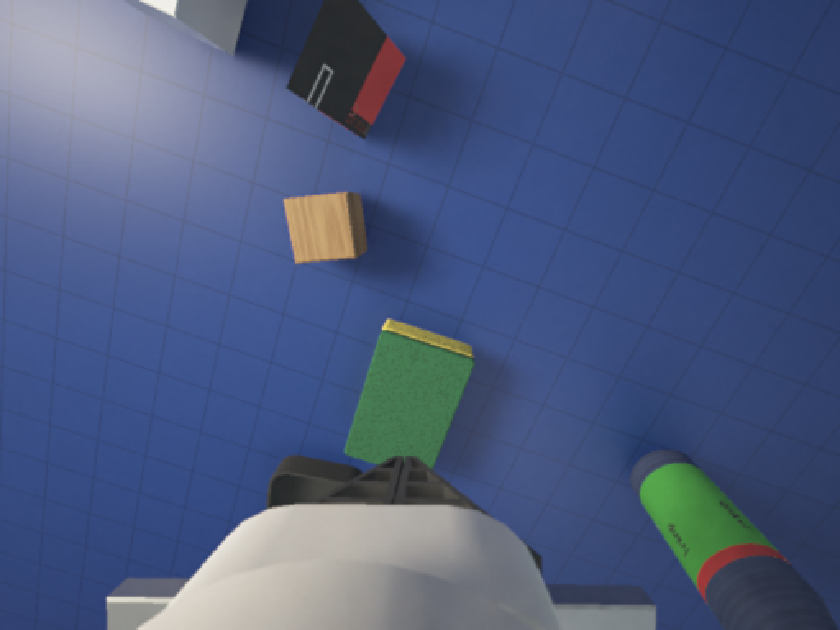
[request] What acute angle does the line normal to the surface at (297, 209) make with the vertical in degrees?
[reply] ~0°
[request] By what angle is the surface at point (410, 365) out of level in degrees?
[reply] ~0°
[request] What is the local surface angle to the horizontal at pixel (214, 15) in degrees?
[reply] ~90°
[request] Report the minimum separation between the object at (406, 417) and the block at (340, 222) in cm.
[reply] ~4.6 centimeters
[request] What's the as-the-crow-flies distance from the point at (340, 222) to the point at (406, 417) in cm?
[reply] ~12.5 centimeters
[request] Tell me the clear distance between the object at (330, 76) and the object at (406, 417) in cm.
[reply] ~10.8 centimeters
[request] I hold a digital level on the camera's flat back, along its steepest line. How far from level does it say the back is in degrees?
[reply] ~17°
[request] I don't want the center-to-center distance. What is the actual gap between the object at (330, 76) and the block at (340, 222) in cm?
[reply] ~2.9 centimeters
